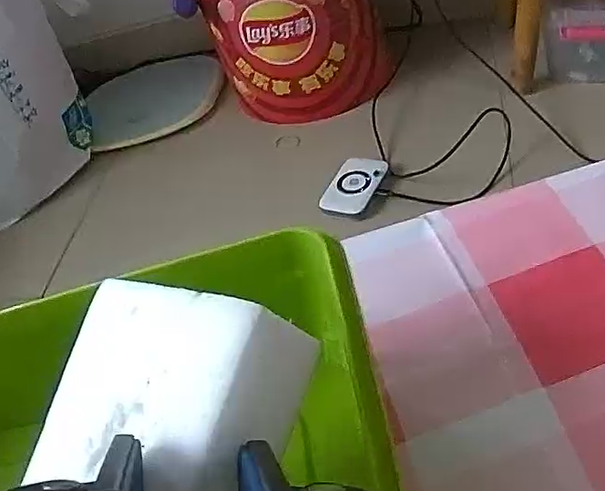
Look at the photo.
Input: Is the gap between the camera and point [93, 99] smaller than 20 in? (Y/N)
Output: N
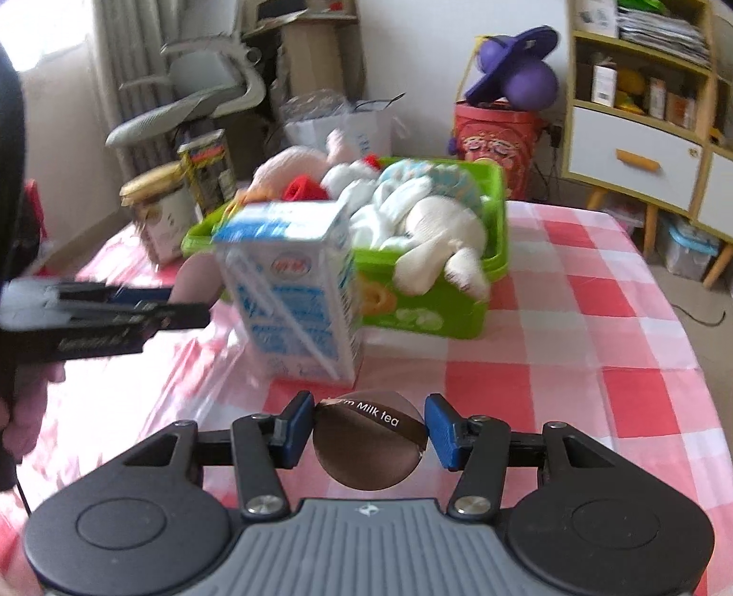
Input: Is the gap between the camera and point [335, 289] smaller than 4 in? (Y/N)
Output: N
